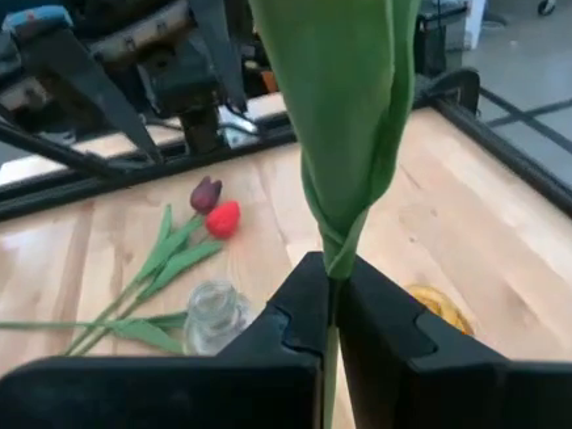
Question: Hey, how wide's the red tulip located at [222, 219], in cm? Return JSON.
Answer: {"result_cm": 3.8}

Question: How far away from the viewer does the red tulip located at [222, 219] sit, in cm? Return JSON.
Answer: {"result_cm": 49.2}

